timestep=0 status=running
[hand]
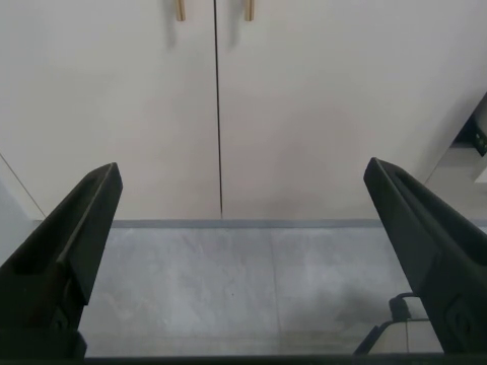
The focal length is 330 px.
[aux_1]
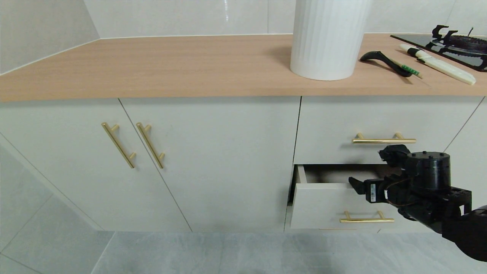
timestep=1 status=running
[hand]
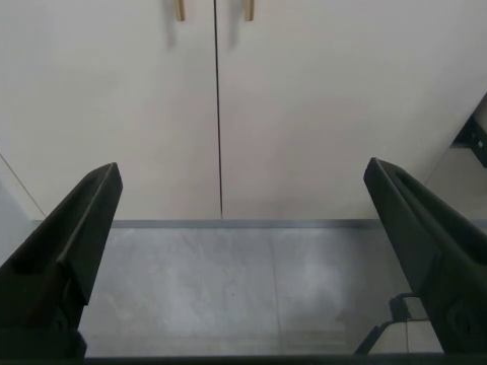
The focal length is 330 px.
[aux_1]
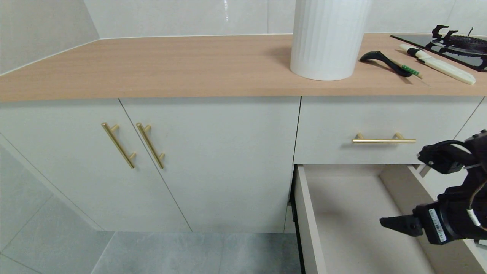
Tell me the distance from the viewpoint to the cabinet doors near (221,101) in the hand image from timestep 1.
Approximately 0.486 meters.
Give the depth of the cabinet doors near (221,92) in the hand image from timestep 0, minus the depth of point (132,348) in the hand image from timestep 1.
-0.152 meters.
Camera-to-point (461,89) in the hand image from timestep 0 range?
Approximately 0.507 meters.
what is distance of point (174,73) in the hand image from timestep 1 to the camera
Approximately 0.446 meters.
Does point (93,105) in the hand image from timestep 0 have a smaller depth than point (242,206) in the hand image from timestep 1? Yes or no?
Yes.
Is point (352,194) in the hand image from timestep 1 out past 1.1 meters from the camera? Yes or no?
No.
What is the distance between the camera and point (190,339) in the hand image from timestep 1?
Approximately 0.645 meters.
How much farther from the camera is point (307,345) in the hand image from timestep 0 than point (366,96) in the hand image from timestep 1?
0.151 meters.
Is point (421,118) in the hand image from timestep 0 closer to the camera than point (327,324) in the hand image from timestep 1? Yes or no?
Yes.
